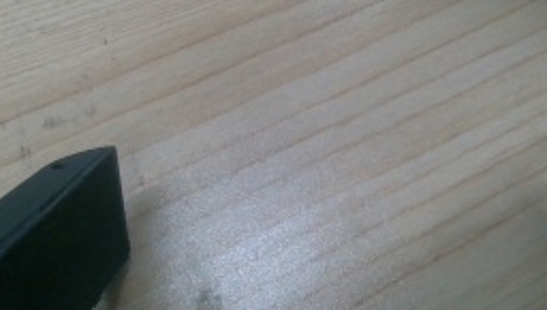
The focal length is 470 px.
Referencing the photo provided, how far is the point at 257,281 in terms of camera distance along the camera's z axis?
4.44 inches

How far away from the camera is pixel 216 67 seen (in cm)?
13.8

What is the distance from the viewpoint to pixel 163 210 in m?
0.12

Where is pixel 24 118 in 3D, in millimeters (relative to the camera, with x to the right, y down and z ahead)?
(-70, -10, 133)

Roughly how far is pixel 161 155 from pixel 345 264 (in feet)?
0.19

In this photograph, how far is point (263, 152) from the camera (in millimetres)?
126

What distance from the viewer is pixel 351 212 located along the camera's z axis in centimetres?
11.8

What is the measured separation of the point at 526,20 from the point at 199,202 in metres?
0.12

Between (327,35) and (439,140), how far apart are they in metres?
0.05

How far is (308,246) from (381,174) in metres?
0.03

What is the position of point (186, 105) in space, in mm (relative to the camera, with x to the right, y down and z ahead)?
(-24, -14, 134)

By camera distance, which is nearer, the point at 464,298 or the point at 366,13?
the point at 464,298

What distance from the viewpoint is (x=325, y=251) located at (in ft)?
0.38

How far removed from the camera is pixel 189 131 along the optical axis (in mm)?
130

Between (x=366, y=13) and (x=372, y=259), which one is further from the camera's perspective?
(x=366, y=13)

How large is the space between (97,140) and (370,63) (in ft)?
0.27

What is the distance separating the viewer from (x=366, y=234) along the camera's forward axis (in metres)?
0.12

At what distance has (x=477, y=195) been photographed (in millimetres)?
118

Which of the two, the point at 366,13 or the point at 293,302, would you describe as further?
the point at 366,13

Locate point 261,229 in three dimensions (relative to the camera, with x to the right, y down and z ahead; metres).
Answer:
(-0.003, 0.019, 0.118)

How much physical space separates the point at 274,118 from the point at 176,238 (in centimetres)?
4.1
